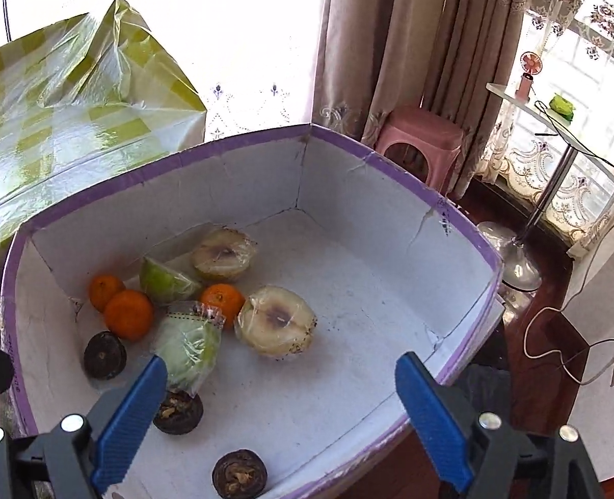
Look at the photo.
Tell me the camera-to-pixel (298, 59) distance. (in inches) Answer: About 37.6 inches
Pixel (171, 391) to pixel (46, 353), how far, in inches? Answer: About 3.8 inches
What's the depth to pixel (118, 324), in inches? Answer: About 8.4 inches
